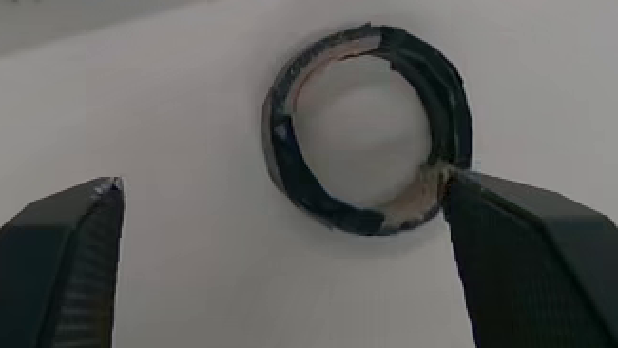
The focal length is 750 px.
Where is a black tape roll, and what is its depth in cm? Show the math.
Location: (417, 61)
Edge pixels: (312, 213), (425, 44)
Size in the image = √((425 - 312)² + (213 - 44)²) = 203 px
Physical size ≈ 4.0 cm
Distance = focal length · physical size / size in the image = 750 · 4.0 / 203 = 14.8 cm
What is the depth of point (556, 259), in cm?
7.1
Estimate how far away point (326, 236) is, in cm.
14.5
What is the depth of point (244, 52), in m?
0.147
